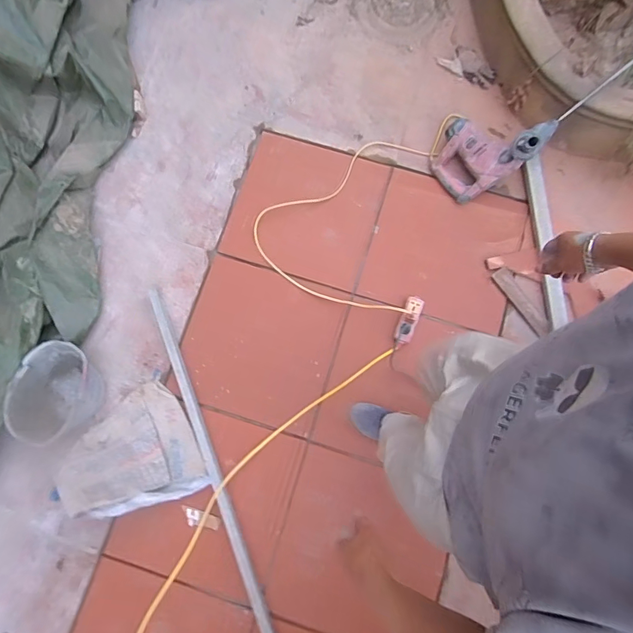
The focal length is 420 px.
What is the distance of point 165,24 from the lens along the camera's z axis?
1.737 m

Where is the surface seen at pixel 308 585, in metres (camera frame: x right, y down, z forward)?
(-0.026, 0.833, 1.294)

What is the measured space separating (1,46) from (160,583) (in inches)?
71.78

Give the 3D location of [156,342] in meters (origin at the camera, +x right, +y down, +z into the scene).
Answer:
(-0.549, 0.089, 1.431)

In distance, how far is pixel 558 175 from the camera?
1628 mm

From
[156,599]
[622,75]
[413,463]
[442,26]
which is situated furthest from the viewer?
[442,26]

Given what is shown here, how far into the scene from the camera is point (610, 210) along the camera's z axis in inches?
65.17

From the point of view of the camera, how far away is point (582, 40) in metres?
1.487

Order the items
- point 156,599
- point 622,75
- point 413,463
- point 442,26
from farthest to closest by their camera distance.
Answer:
point 442,26 > point 622,75 > point 156,599 > point 413,463

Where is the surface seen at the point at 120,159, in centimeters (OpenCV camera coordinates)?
(-73.3, -58.9, 156.5)

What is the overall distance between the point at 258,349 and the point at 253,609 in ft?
2.565

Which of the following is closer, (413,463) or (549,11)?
(413,463)

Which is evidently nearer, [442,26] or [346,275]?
[346,275]

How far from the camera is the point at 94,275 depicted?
4.661ft

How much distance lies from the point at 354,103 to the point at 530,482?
5.442ft

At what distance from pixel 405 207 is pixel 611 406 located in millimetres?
1402

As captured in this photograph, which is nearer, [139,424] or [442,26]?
[139,424]

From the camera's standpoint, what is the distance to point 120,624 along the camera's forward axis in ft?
4.127

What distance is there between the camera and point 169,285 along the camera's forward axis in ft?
4.846

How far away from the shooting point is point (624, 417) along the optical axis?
0.753 ft

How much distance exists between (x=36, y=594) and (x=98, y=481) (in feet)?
1.585

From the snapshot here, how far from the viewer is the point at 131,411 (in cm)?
136.1

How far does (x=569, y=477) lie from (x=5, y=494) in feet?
5.349
